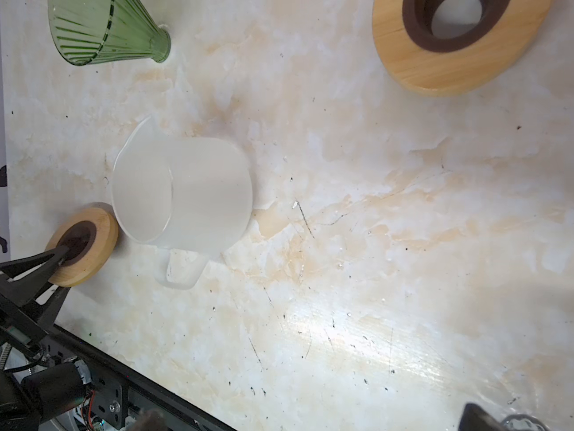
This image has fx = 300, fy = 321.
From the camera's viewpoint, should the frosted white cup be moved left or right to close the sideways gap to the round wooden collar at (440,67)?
Right.
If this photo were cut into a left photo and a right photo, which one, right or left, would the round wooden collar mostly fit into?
Right.
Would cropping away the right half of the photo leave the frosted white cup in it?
Yes.
